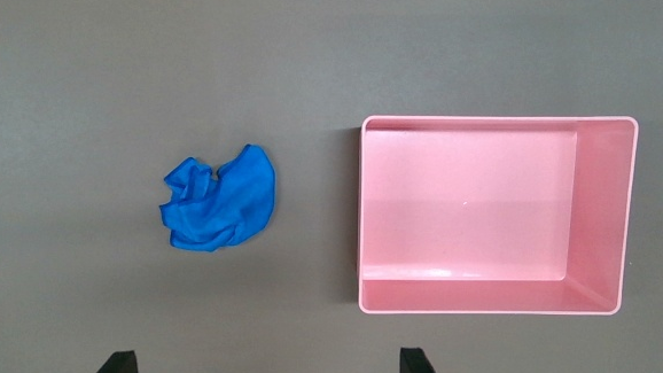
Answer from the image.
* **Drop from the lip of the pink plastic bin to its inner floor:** 3.6 in
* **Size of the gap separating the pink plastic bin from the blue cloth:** 4.6 in
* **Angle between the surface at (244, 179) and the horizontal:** 8 deg
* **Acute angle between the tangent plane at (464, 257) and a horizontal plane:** 1 deg
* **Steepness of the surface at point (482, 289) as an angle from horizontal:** 84 deg
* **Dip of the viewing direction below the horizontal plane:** 83 deg
